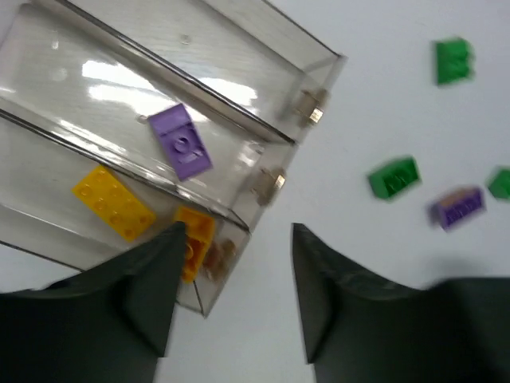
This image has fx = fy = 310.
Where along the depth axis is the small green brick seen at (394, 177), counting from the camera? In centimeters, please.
34.0 cm
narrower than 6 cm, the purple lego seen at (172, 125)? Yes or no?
yes
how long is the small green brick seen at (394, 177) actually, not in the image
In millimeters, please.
54 mm
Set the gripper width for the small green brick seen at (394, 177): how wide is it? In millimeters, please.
37 mm
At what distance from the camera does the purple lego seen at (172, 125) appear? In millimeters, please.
258 mm
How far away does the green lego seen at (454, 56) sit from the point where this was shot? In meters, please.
0.338 m
